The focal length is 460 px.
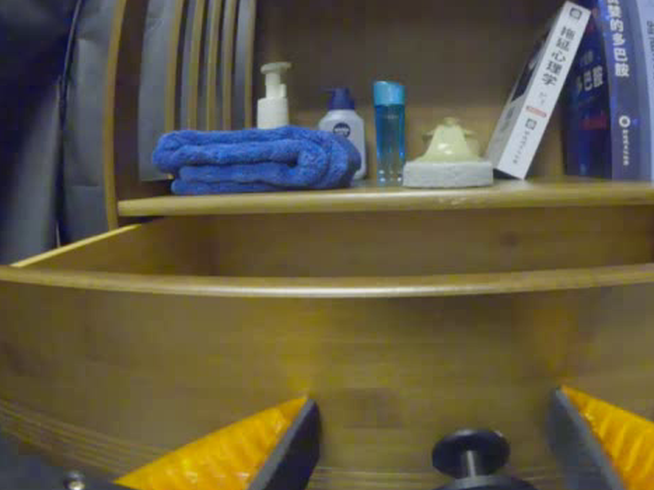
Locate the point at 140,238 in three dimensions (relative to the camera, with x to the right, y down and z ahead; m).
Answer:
(-0.152, -0.004, 0.351)

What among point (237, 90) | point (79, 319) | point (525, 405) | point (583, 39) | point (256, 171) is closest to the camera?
point (525, 405)

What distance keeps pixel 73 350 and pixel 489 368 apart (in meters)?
0.170

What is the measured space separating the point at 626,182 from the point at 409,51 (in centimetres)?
40.5

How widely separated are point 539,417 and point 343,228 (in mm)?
323

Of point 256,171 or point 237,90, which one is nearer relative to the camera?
point 256,171

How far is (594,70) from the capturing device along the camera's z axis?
0.427 meters

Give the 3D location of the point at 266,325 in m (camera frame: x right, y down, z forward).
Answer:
(-0.021, 0.031, 0.153)

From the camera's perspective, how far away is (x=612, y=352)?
13.2 centimetres

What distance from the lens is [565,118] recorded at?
1.824 feet

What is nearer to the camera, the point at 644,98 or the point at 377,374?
the point at 377,374

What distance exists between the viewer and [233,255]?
472mm

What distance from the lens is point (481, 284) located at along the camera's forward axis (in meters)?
0.137

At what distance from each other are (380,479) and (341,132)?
50.9 cm

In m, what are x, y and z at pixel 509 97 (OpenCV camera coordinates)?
(0.252, -0.244, 0.587)

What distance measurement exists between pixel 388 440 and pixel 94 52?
82.6 cm

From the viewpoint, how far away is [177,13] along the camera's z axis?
0.417 m

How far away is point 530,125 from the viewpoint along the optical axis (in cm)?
44.9

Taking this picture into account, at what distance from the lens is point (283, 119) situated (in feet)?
1.982

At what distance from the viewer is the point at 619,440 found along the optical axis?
0.097 meters

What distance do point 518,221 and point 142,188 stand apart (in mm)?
353

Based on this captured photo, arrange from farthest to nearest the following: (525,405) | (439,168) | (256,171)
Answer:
(256,171), (439,168), (525,405)

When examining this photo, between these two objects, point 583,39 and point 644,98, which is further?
point 583,39
